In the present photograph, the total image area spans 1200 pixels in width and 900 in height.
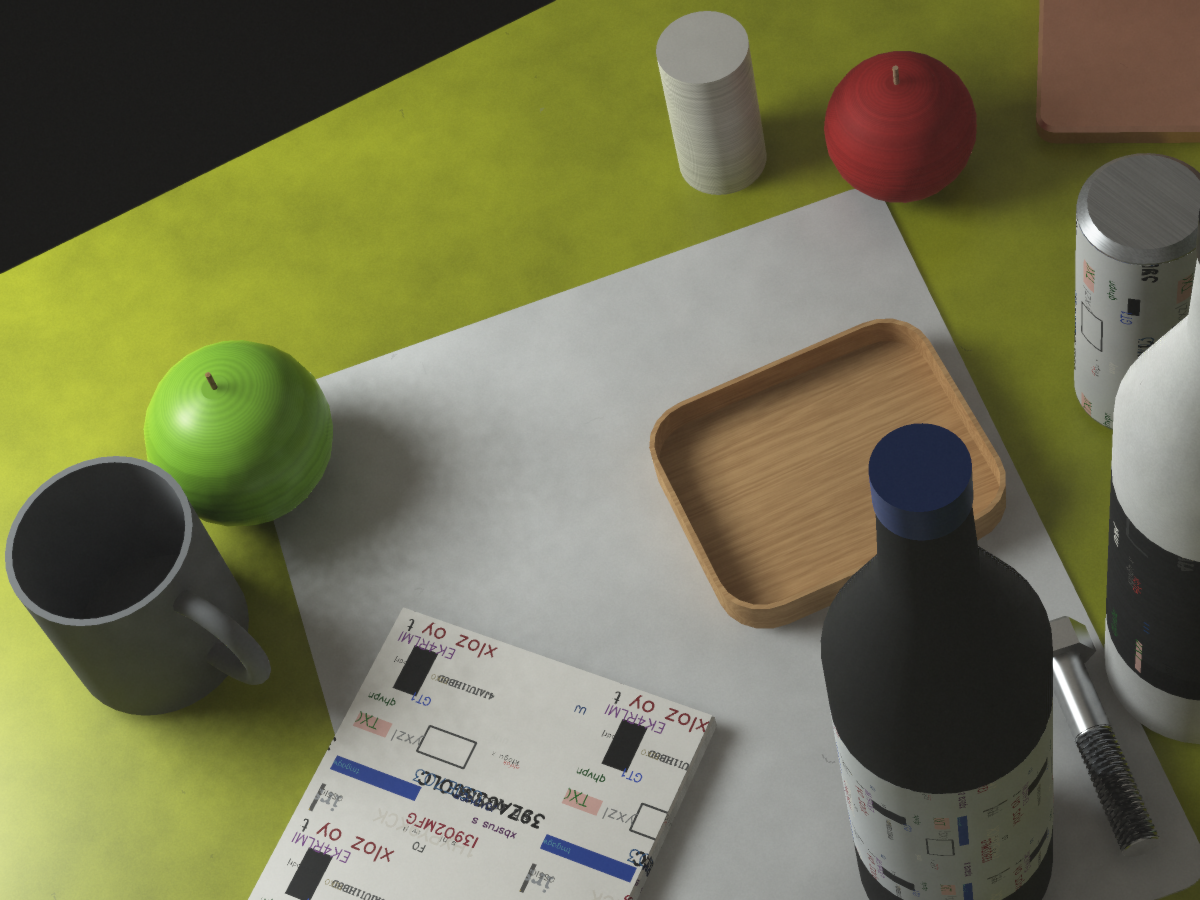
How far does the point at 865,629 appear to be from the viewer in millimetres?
797

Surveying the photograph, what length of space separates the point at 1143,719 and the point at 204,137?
166.4cm

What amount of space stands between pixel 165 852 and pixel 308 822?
6.4cm

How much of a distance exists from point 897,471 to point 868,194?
419 mm

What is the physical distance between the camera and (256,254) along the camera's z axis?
47.01 inches

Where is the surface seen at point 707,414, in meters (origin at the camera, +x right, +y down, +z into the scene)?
(0.047, -0.016, 1.104)

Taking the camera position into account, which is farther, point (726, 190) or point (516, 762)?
point (726, 190)

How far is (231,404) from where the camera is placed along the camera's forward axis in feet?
3.473

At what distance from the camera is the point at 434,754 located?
3.386 feet

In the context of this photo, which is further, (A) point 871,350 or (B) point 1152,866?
(A) point 871,350

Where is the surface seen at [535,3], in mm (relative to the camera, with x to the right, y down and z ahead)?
(-65, -447, 2512)

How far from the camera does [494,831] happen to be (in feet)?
3.314

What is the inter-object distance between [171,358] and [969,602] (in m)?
0.511

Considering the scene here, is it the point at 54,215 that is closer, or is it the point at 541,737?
the point at 541,737

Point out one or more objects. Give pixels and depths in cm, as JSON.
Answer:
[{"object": "bottle", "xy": [941, 692], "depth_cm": 79.4}, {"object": "cylinder", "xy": [712, 102], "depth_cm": 111.2}]

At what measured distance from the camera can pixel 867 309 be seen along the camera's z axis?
3.684 ft

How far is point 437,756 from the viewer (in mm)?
1031

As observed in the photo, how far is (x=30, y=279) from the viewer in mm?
1207
